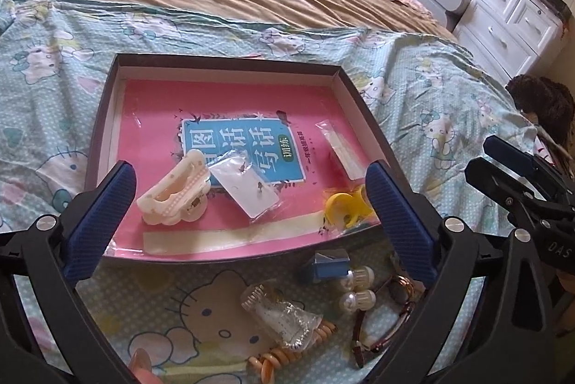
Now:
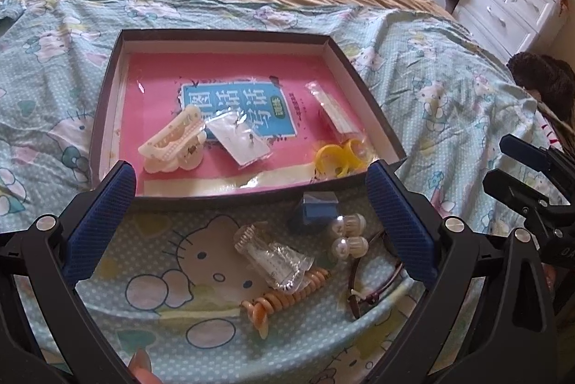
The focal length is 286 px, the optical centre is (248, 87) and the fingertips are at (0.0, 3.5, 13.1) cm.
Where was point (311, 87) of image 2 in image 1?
[322, 127]
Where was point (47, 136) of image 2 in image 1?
[35, 175]
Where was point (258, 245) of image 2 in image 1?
[266, 304]
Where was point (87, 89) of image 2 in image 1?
[78, 121]
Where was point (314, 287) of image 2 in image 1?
[321, 341]
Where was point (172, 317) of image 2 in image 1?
[177, 373]
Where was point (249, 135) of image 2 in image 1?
[258, 184]
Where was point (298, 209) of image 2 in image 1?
[308, 266]
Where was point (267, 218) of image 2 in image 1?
[275, 274]
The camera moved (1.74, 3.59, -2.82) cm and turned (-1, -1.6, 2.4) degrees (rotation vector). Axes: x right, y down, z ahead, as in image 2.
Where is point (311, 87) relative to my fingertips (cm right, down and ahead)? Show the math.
Match in image 1: (322, 127)
Lens distortion: small
Without the rotation = (322, 127) rotated by (1, 1.6, -2.4) degrees = (332, 119)
Disparity in y = 119 - 87 = 32 px
Pixels from centre = 119 - 87 = 32 px
Depth = (focal length * move down - pixels from centre * move ahead) / disparity = (286 * 3.59 - 32 * (-2.82)) / 32 = (1026.74 - (-90.24)) / 32 = 1116.98 / 32 = 34.9 cm
Right of the camera = (x - centre x) * depth / focal length = (311 - 248) * 34.9 / 286 = 7.7 cm
Down from the camera = (y - centre y) * depth / focal length = (87 - 87) * 34.9 / 286 = 0.0 cm
From the fingertips = (right, down, depth) - fingertips = (7.7, 0.0, 34.9) - (0.0, 3.5, 13.1) = (7.7, -3.5, 21.8) cm
Would the fingertips close on that exact spot? no
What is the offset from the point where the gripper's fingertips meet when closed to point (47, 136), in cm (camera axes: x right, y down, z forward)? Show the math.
Match in image 1: (35, 175)
Lens distortion: too large to triangulate
Depth by eye ~ 23.6 cm
Right of the camera ~ -20.7 cm
Down from the camera ~ 5.0 cm
From the fingertips = (right, down, depth) - fingertips = (-20.7, 5.0, 23.6) - (0.0, 3.5, 13.1) = (-20.7, 1.5, 10.5) cm
Would the fingertips close on that exact spot? no
